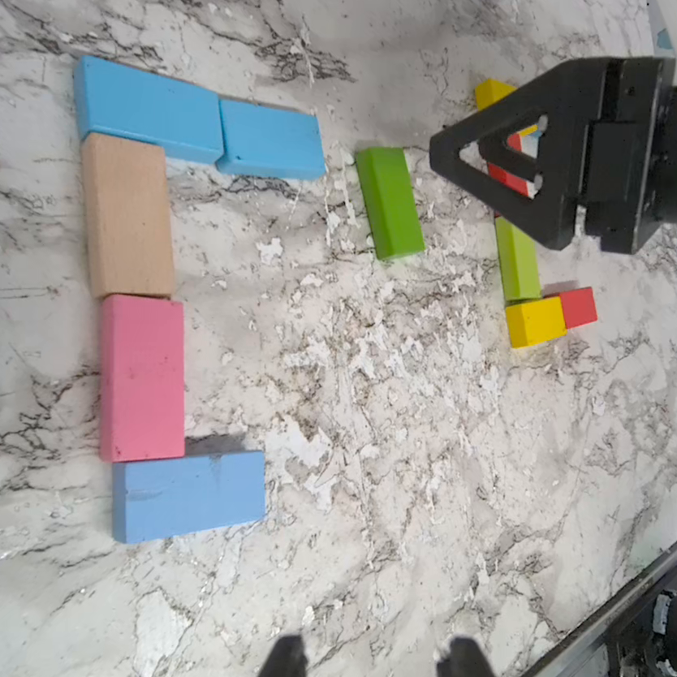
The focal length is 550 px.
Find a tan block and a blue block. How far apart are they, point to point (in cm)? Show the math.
Tan block: pixel (122, 165), depth ≈ 22.1 cm
Blue block: pixel (132, 104), depth ≈ 22.7 cm
Gap across the image ≈ 2.6 cm
Depth gap = 22.7 - 22.1 = 0.6 cm
Distance = sqrt(gap across the image^2 + depth gap^2) = sqrt(2.6^2 + 0.6^2) = 2.7 cm
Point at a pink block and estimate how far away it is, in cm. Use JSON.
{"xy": [138, 324], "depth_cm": 21.4}
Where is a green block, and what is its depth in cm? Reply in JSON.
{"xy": [381, 161], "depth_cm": 32.2}
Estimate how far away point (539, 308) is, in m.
0.422
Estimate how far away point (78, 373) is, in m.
0.214
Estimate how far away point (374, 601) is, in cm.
30.0
